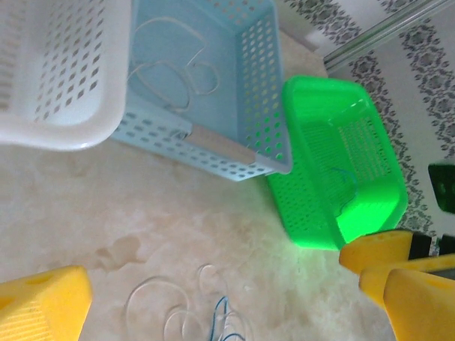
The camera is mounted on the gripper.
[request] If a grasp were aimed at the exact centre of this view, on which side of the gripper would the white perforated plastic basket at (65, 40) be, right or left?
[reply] left
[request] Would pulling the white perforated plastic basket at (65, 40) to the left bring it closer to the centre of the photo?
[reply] no
